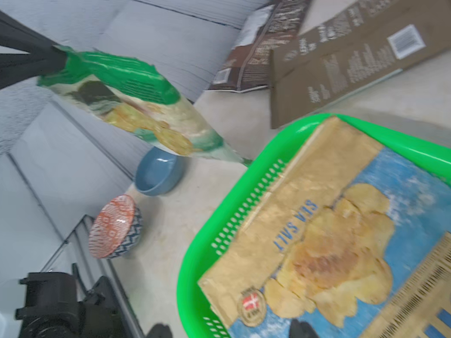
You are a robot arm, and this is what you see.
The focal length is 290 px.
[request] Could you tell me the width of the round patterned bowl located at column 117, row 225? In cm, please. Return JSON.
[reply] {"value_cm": 11.2}
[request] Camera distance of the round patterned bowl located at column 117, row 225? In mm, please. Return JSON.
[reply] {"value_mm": 516}
